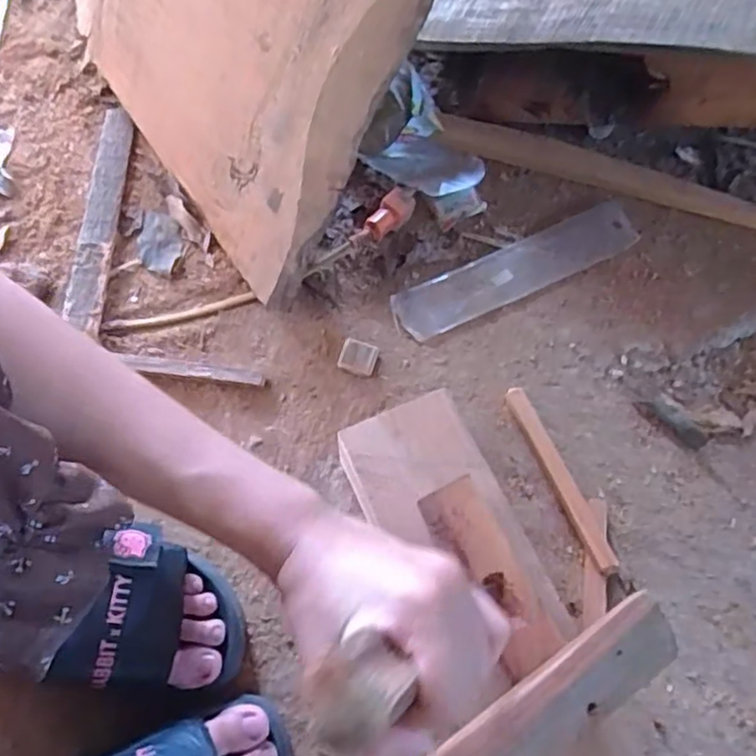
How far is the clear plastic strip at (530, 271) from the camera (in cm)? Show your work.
Edges: (398, 323), (628, 222)
True span ≈ 25.0 cm
Apparent span = sqrt((628 - 398)^2 + (323 - 222)^2) = 251 px
Focal length ≈ 660 px
Depth = focal length * true span / apparent span = 660 * 25.0 / 251 = 65.7 cm
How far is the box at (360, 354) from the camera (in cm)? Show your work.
Edges: (340, 351), (376, 364)
True span ≈ 3.5 cm
Apparent span = sqrt((376 - 340)^2 + (364 - 351)^2) = 38 px
Depth = focal length * true span / apparent span = 660 * 3.5 / 38 = 60.8 cm
